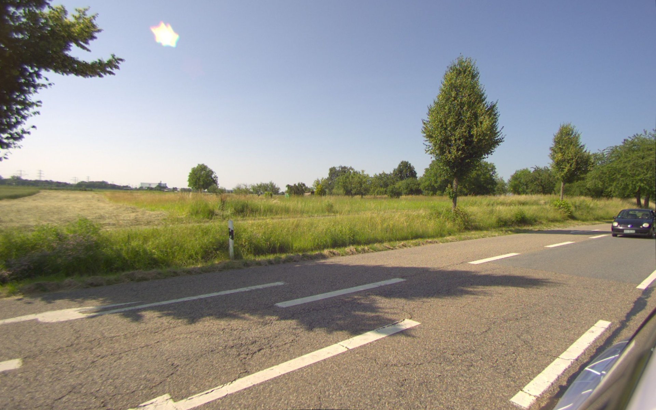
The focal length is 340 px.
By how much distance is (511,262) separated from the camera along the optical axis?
8.94m

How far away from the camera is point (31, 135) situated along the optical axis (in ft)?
23.1

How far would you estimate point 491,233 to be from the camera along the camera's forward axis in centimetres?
1735

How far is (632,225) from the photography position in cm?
1670

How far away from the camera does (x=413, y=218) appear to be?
60.8ft

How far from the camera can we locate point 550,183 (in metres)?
71.5

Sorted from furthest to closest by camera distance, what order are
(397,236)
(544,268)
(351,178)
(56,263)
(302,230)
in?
(351,178) → (397,236) → (302,230) → (544,268) → (56,263)

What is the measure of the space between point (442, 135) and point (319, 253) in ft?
41.6

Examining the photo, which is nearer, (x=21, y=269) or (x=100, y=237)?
(x=21, y=269)

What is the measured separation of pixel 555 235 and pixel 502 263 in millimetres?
10449

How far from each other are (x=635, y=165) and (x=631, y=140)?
404 centimetres

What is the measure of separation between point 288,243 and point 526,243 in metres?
9.44

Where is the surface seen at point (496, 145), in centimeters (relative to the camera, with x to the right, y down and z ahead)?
(996, -309, 1951)

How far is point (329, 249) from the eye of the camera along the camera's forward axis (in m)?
10.2

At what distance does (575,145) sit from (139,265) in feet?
119

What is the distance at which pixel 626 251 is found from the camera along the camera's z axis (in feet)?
37.4

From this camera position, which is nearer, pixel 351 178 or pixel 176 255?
pixel 176 255

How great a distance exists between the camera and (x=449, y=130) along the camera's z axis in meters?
19.0

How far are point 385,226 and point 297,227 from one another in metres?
4.51

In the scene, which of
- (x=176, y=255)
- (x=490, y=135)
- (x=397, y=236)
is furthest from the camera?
(x=490, y=135)

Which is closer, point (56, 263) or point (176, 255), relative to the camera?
point (56, 263)

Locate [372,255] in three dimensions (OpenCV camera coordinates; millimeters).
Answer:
(1465, 1560, 10142)

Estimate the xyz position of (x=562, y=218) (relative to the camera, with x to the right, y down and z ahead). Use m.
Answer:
(21.01, 1.51, 29.81)
